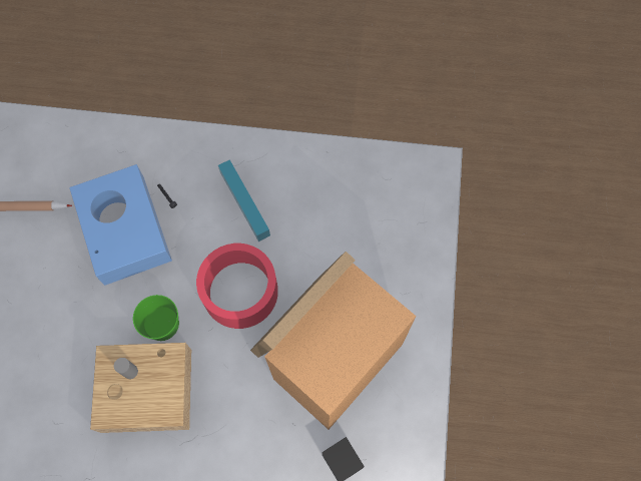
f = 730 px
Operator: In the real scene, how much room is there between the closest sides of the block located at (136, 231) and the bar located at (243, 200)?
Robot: 9.7 cm
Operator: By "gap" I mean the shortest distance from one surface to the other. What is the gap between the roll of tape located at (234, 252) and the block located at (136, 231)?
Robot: 5.0 cm
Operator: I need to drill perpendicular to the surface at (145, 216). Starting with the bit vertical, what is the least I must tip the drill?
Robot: 0 degrees
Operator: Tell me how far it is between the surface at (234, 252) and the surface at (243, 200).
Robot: 7.9 cm
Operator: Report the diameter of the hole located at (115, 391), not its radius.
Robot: 1.8 cm
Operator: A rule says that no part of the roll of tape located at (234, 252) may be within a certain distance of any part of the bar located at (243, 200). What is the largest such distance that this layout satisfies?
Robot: 2.2 cm
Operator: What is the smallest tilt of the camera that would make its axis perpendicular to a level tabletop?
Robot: 20 degrees
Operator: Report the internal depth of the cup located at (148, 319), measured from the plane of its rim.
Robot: 3.2 cm
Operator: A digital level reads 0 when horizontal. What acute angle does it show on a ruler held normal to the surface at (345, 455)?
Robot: 90 degrees
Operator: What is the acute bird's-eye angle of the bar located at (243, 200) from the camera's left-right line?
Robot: 61 degrees
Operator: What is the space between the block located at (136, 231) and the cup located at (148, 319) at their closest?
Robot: 4.8 cm
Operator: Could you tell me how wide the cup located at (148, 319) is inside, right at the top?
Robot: 5.1 cm
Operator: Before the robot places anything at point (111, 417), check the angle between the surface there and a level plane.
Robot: 0 degrees
